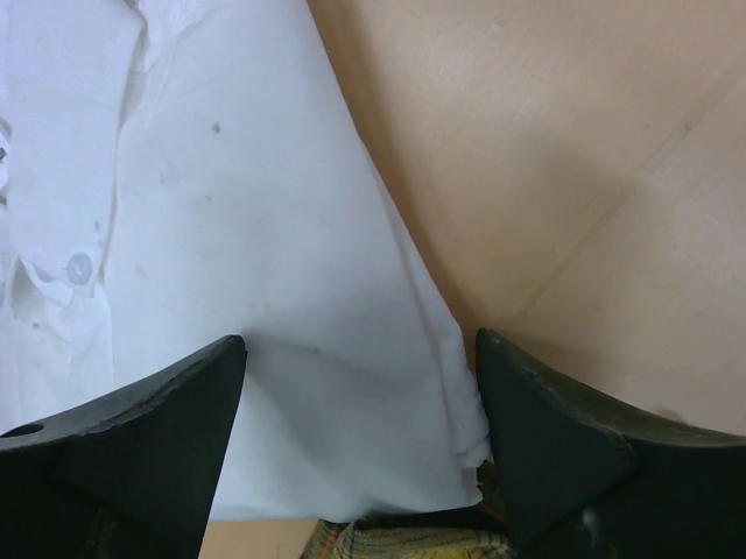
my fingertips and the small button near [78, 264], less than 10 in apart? Yes.
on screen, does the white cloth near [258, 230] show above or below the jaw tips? The white cloth near [258, 230] appears above the jaw tips in the picture.
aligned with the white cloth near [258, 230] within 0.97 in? No.
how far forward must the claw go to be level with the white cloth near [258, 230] Around 1.2 in forward.
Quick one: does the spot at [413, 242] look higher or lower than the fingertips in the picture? In the picture, the spot at [413, 242] appears higher than the fingertips.
